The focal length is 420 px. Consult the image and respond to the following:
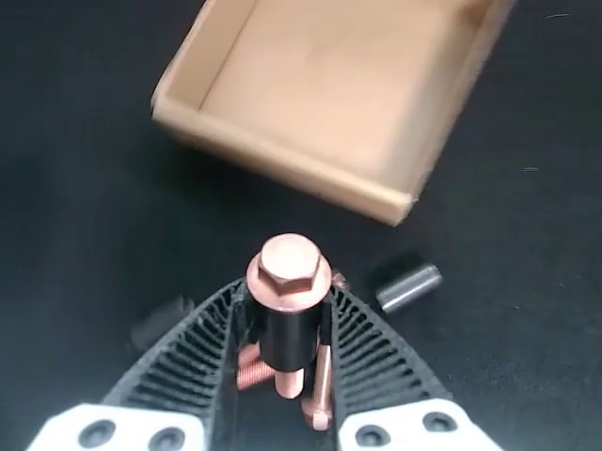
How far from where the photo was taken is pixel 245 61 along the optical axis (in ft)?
0.990

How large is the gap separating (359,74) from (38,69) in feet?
0.795

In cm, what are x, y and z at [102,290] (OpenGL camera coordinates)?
(-13.2, -4.1, -27.0)

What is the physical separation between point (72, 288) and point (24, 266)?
3.9 centimetres

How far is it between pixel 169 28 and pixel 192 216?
0.490 ft

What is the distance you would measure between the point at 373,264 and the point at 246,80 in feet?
0.514

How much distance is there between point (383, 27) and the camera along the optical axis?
301mm

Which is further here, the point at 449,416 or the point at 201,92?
the point at 201,92

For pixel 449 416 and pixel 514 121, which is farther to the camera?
pixel 514 121

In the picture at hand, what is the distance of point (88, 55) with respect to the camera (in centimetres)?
31.9

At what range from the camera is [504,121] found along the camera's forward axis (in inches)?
10.56

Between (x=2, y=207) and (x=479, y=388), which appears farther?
(x=2, y=207)

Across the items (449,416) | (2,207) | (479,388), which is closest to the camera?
(449,416)

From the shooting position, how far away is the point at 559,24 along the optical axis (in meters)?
0.285

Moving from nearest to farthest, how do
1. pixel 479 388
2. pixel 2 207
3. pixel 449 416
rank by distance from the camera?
pixel 449 416, pixel 479 388, pixel 2 207

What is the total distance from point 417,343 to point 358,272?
0.169ft

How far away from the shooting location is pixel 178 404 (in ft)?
0.273

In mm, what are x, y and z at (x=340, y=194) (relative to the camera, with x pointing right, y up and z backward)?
(17, 18, -241)

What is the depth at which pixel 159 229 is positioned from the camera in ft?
0.907

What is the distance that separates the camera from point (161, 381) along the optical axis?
88 mm

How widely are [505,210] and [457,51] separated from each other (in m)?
0.115

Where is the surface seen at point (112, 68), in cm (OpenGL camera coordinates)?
(-14.7, 11.6, -31.4)

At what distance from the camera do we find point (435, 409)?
0.079 meters
